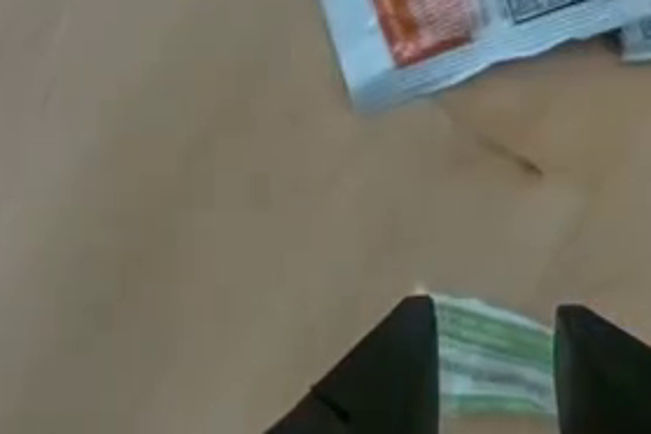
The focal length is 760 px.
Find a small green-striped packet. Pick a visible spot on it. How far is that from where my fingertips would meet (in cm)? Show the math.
Where the fingertips would meet: pixel (506, 332), depth ≈ 11.0 cm
Small green-striped packet: pixel (491, 355), depth ≈ 14.7 cm
Ahead = object depth - fingertip depth = 14.7 - 11.0 = 3.7 cm
Right of the fingertips ≈ 0.1 cm
Down from the fingertips ≈ 1.1 cm
Total distance = √(ahead² + right² + down²) = √(3.7² + 0.1² + 1.1²) = 3.9 cm
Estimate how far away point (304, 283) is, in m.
0.142
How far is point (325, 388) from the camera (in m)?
0.077
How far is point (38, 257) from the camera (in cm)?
13.6
